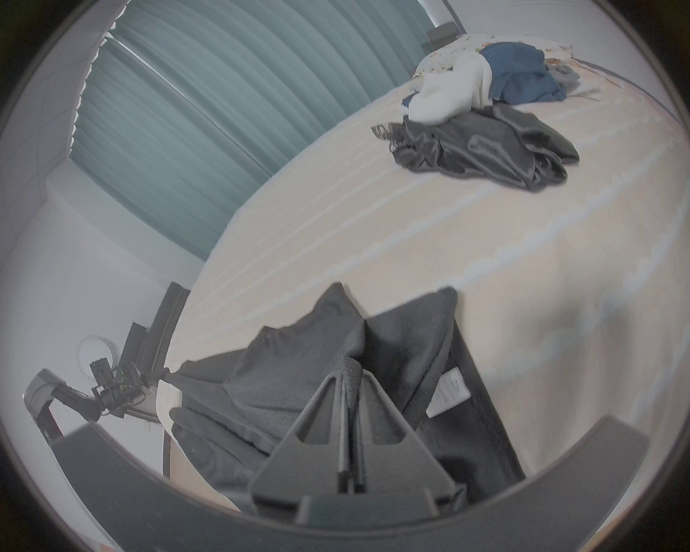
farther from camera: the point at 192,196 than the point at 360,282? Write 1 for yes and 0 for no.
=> 1
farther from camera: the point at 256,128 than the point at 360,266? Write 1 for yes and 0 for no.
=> 1
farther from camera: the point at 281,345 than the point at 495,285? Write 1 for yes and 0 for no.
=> 1
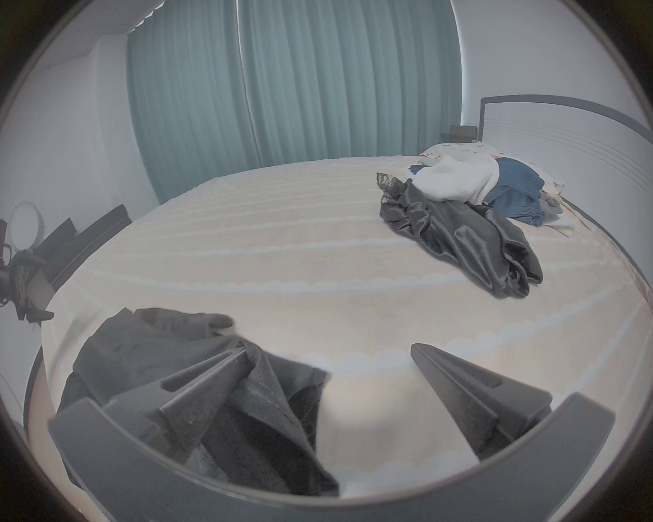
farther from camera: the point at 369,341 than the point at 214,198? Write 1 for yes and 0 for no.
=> 0
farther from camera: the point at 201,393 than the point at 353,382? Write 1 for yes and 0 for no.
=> 0
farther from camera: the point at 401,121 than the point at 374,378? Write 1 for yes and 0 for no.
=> 1
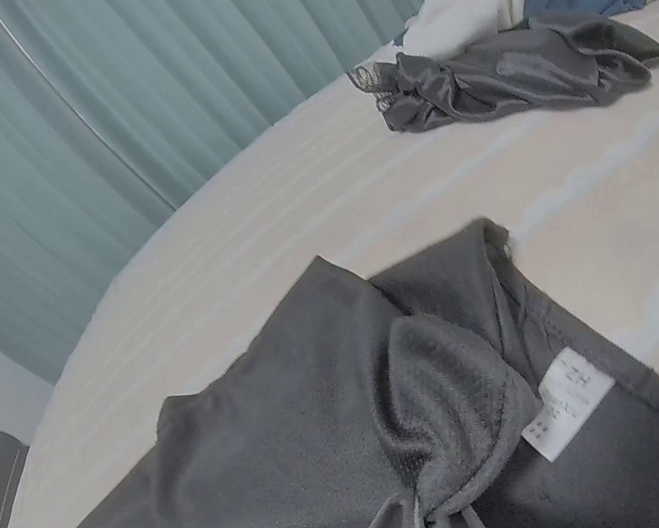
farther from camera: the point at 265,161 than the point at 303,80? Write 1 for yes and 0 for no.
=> 0
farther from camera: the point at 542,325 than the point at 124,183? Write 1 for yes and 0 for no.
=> 0
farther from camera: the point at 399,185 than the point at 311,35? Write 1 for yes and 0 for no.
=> 0
